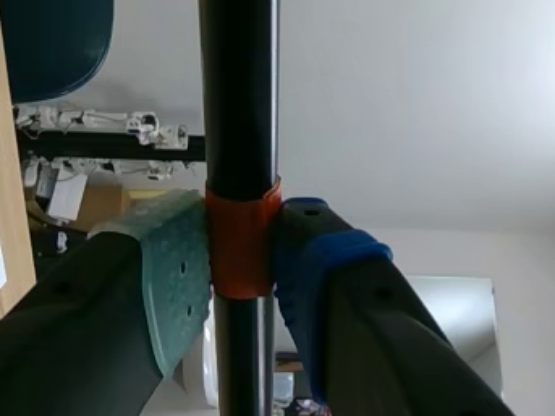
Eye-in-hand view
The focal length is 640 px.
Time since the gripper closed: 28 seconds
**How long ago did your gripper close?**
28 seconds ago.

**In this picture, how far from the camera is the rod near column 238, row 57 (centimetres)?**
Around 10 cm

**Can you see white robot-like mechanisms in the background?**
Yes, there are white mechanical parts beyond your left finger.

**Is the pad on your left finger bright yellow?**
No, it's a dull green.

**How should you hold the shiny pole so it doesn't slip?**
Firmly and evenly from both sides.

